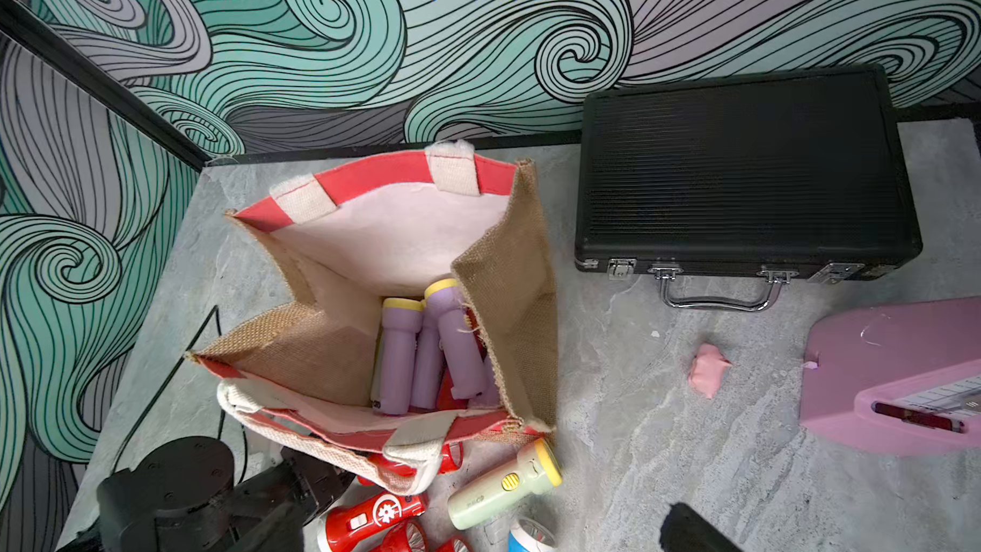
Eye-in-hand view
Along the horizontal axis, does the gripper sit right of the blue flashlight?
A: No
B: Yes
A
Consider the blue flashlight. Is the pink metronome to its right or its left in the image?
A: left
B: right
B
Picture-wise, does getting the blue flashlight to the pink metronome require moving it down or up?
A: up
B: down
A
